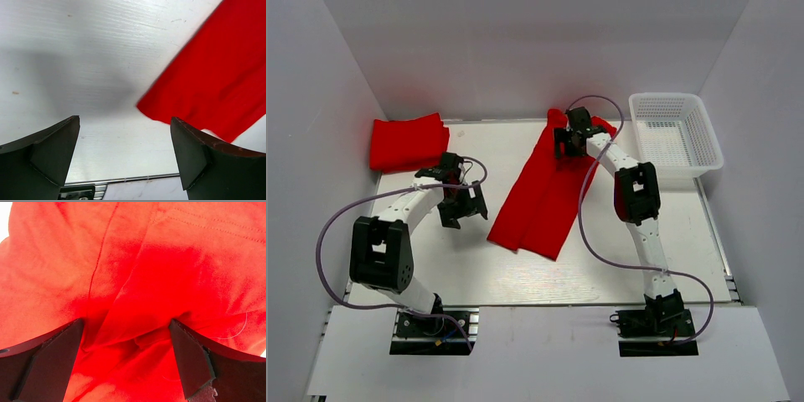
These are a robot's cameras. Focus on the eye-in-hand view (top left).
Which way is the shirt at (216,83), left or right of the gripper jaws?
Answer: right
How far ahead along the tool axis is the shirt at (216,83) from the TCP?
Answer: 81 mm in the pointing direction.
